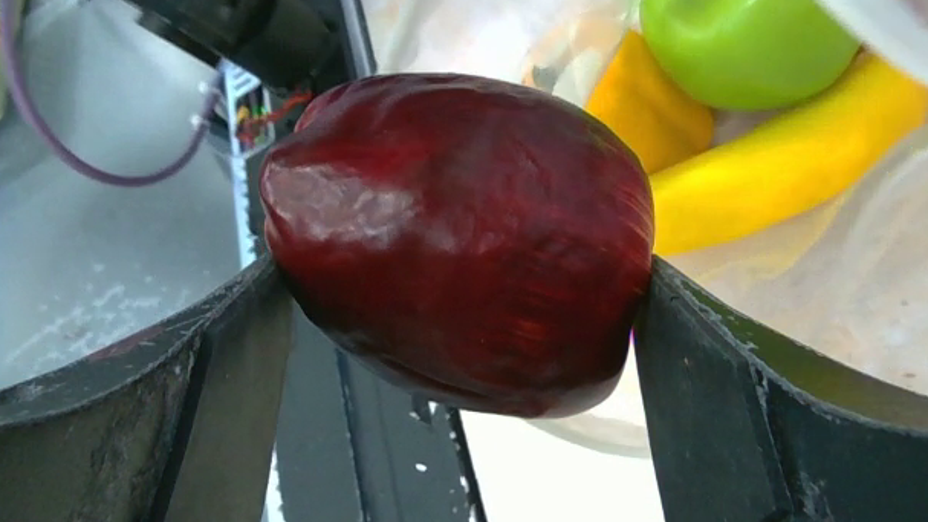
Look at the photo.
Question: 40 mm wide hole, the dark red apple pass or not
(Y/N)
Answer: N

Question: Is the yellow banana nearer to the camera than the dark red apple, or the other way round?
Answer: the dark red apple

